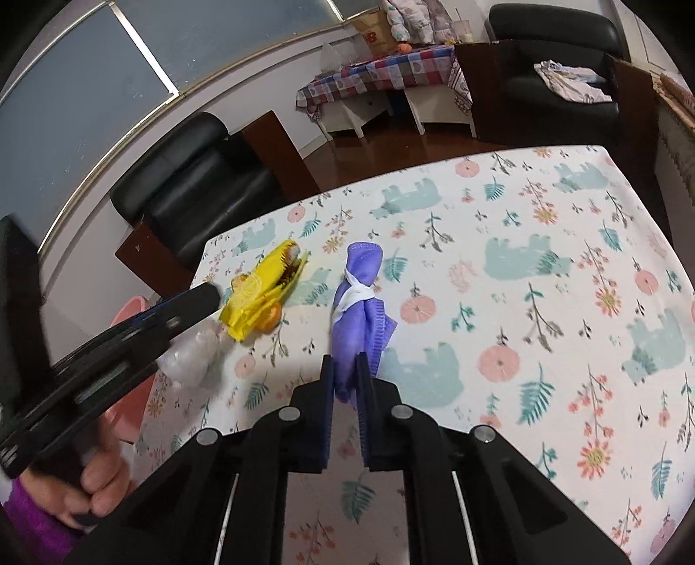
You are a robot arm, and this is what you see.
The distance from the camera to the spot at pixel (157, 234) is 91 cm.
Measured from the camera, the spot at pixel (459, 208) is 20 cm away.
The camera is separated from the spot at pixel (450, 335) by 15 cm.
